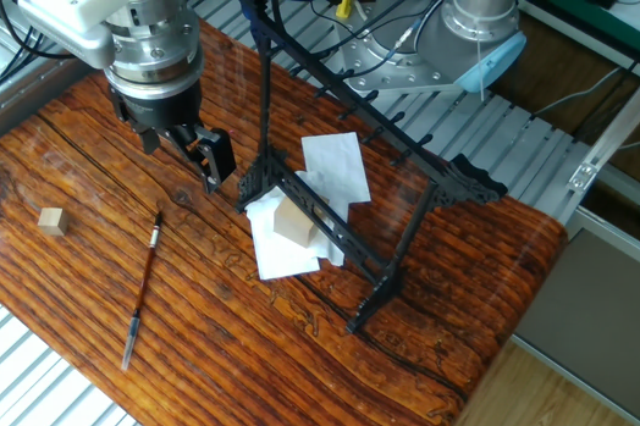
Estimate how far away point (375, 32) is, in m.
0.99
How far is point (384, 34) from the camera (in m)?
0.98
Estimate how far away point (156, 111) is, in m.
0.51
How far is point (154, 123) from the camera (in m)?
0.53
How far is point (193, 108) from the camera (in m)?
0.53
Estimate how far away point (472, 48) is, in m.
0.84
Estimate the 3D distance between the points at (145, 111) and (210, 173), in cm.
10.3
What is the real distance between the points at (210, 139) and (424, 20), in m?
0.52
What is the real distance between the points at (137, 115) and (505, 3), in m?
0.54
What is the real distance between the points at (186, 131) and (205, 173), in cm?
5.7
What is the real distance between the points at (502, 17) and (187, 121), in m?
0.52
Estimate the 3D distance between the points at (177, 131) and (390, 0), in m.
0.53
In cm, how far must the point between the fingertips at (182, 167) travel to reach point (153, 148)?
4.4
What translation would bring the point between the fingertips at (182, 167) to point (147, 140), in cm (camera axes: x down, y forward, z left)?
-3.0, -0.9, 3.9
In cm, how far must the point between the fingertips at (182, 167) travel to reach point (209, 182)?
5.4
